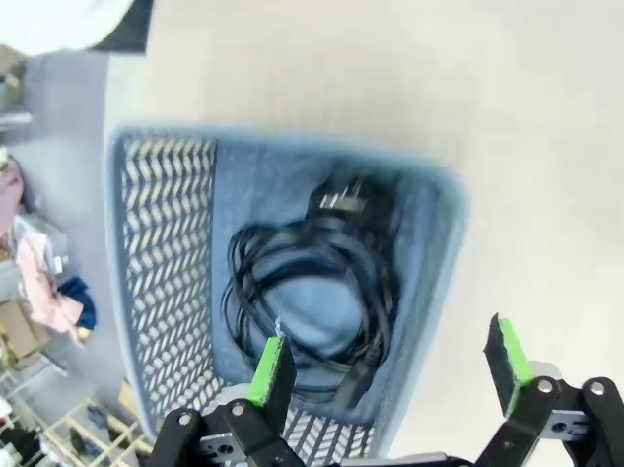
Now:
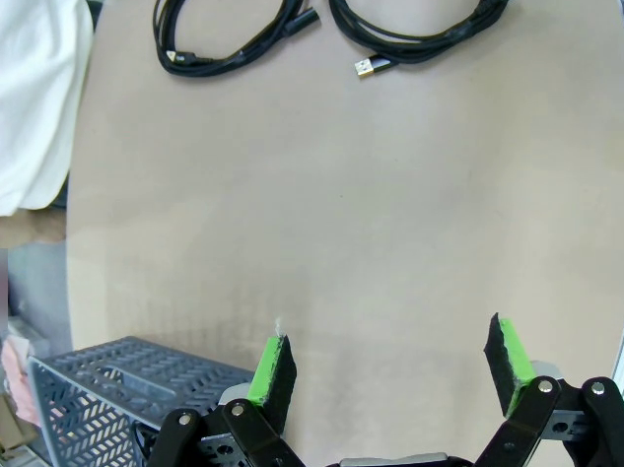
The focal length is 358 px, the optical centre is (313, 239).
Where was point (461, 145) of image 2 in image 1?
out of view
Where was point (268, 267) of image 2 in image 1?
[433, 39]
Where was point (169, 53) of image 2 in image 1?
out of view
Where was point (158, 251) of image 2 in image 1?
[288, 27]
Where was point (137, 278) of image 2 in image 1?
[254, 61]
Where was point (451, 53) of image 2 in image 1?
out of view
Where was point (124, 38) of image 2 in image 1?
out of view
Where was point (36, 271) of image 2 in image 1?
[55, 163]
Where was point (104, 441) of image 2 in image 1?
[182, 274]
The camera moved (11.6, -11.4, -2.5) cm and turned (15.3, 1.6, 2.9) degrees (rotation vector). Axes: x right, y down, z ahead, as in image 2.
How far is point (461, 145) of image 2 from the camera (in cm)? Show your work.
In image 1: out of view, so can't triangulate
Depth by eye ≈ 24.4 cm
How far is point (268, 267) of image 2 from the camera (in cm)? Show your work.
In image 1: (433, 39)
Lens distortion: too large to triangulate
Depth by eye ≈ 29.5 cm
